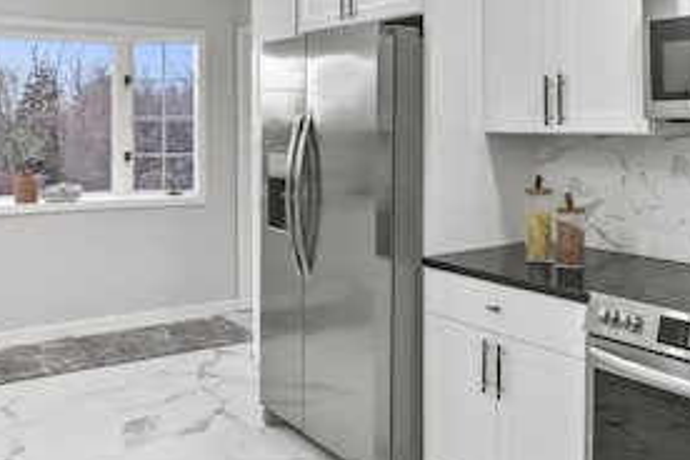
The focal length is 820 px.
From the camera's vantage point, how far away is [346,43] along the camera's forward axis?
3095 mm

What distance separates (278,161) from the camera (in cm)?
359

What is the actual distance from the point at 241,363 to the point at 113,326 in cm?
118

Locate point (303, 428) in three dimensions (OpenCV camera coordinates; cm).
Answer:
(-16, 82, 357)

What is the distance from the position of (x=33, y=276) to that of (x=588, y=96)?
3806 mm

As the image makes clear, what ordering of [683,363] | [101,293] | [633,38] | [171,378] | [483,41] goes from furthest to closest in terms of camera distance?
[101,293] → [171,378] → [483,41] → [633,38] → [683,363]

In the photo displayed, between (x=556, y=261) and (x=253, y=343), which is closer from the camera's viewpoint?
(x=556, y=261)

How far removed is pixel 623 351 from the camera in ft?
7.62

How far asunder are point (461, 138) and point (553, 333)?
91cm

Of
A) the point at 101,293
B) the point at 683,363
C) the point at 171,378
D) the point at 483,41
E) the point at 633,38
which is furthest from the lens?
the point at 101,293

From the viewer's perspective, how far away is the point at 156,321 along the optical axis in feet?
18.7

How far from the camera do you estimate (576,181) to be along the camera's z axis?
3229 mm

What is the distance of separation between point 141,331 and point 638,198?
3.56m

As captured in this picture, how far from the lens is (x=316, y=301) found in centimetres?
343

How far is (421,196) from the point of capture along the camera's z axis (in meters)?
3.12

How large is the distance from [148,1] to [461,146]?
124 inches

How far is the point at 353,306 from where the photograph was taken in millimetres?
3216

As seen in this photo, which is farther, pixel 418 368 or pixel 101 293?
pixel 101 293

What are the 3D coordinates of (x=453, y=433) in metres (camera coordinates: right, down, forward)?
(0.40, 0.73, 3.05)

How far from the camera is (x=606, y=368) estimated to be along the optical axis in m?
2.38

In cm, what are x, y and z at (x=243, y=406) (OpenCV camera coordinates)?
(-48, 84, 413)

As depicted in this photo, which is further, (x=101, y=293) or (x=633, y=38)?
(x=101, y=293)

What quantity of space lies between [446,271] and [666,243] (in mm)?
800
